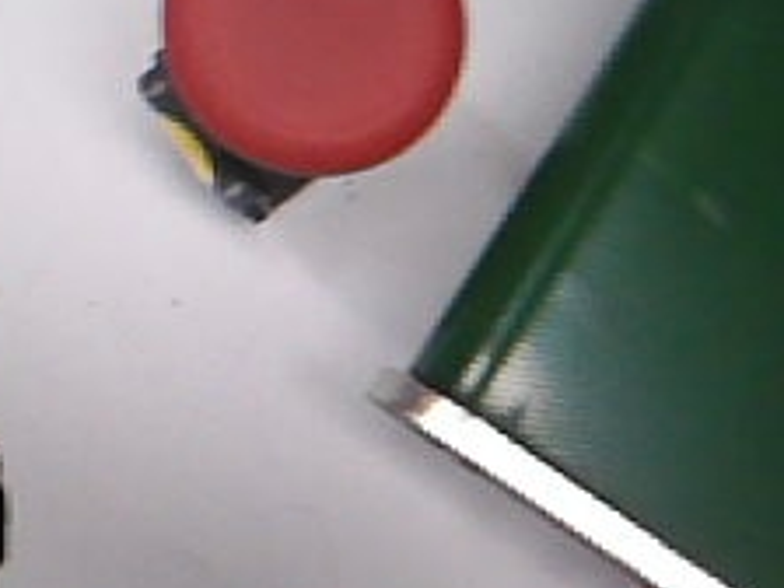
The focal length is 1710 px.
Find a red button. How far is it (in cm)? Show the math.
Pixel: (316, 22)
Opposite edges: (166, 24), (463, 24)
Apparent size = 463 − 166 = 297 px
Real size ≈ 3.7 cm
Depth = focal length × real size ÷ apparent size = 1710 × 3.7 ÷ 297 = 21.3 cm
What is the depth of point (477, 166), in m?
0.290
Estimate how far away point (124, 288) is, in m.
0.280
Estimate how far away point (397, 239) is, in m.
0.287
